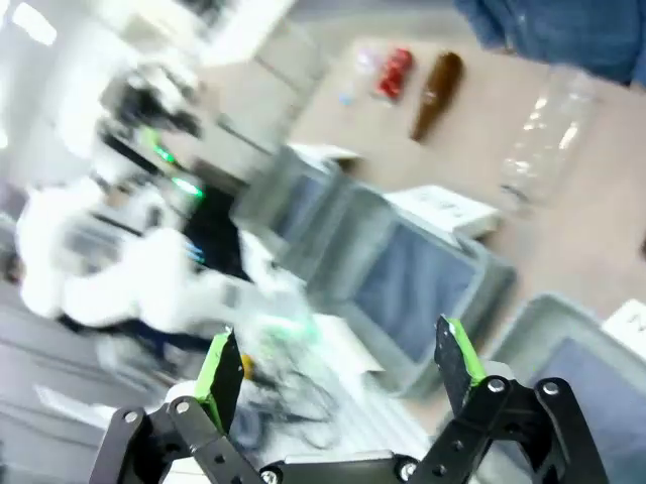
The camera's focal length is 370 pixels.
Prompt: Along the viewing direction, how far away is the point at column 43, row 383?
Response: I'd estimate 90in.

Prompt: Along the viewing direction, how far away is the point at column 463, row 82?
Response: I'd estimate 24in.

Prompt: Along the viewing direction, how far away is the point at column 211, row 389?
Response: I'd estimate 4in.

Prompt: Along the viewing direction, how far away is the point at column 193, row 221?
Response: I'd estimate 75in.

